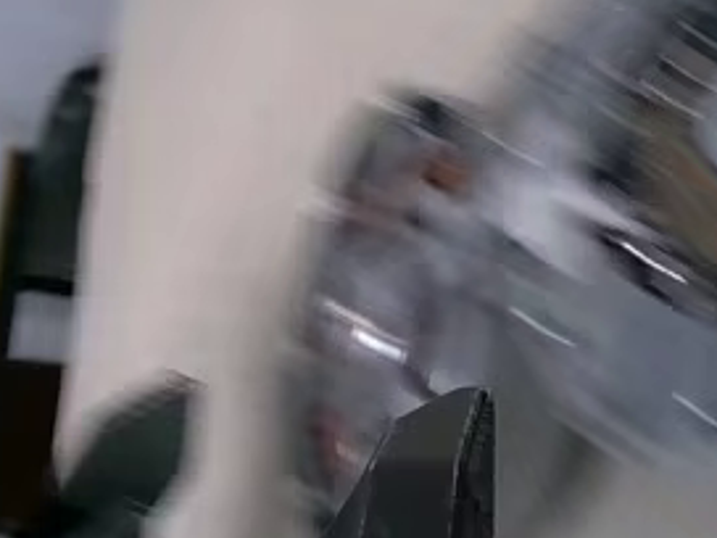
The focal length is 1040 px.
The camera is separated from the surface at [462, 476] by 7.7 centimetres.
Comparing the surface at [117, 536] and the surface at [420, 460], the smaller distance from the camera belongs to the surface at [420, 460].
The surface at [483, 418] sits 9.1 centimetres from the camera.
